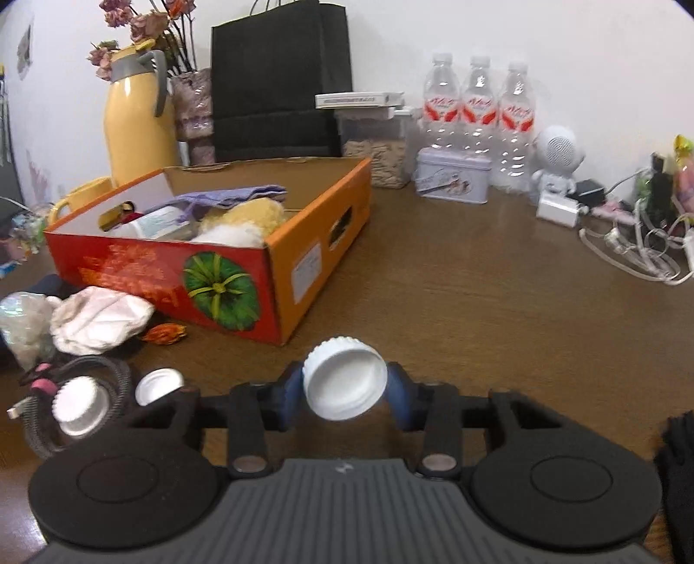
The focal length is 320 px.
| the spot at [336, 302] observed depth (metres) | 0.24 |
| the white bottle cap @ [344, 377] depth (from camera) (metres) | 0.13 |
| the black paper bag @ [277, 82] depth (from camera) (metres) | 0.45 |
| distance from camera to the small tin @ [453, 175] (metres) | 0.41 |
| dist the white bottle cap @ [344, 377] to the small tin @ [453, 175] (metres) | 0.37 |
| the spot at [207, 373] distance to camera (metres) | 0.18 |
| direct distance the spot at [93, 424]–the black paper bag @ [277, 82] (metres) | 0.53 |
